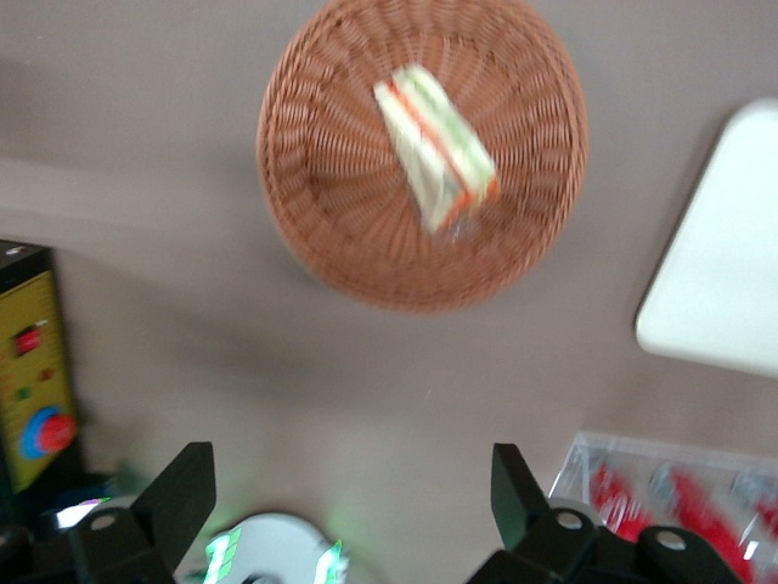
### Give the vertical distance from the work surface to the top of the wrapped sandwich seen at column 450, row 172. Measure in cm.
13.0 centimeters

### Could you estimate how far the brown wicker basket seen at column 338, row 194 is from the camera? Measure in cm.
47.7 centimeters

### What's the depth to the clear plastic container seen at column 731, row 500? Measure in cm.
64.1 centimeters

